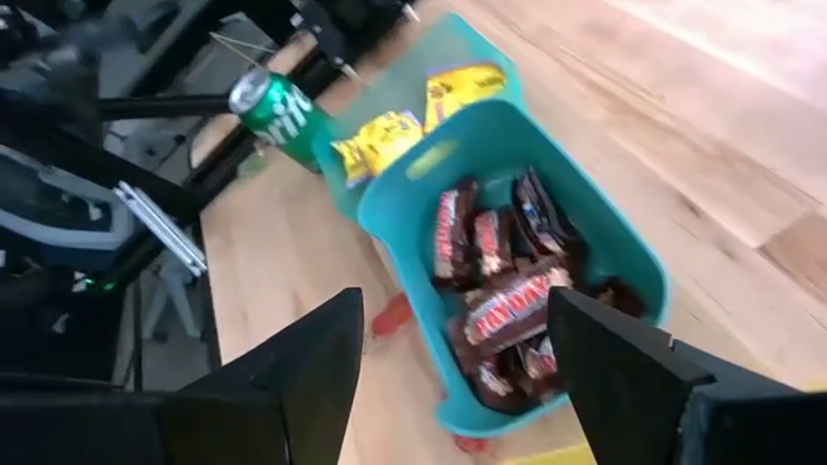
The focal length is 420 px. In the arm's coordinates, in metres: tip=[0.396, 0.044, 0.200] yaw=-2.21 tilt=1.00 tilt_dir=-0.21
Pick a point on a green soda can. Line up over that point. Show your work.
Green soda can: at (273, 110)
Going straight down, the gripper lands at: (619, 398)
Offset right in the image ≈ -0.236 m
Offset up in the image ≈ 0.266 m
Image right, in the arm's axes = (cos(yaw), sin(yaw)) = (cos(-2.21), sin(-2.21)) = (-0.597, -0.803)
Image up, in the arm's axes = (-sin(yaw), cos(yaw)) = (0.803, -0.597)
Move = offset right × image right + offset up × image up = -0.236 × (-0.597, -0.803) + 0.266 × (0.803, -0.597) = (0.354, 0.031) m
Goal = tip + move = (0.396, 0.044) + (0.354, 0.031) = (0.750, 0.075) m
Length of the move = √(0.354² + 0.031²) = 0.355 m
Lined up before moving (within 0.02 m)? 0.355 ≥ 0.02, so no
